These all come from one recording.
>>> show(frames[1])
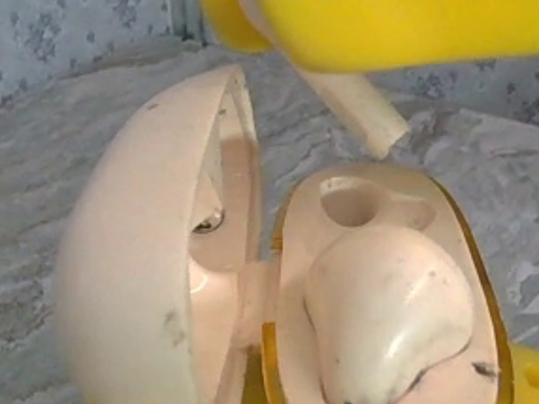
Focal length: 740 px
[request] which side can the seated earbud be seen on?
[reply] Right
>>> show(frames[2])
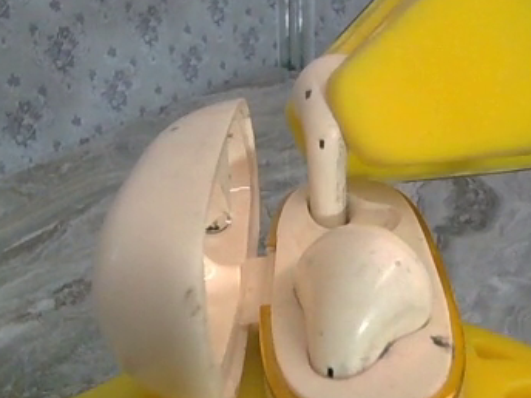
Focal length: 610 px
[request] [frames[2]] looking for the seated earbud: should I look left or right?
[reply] Right
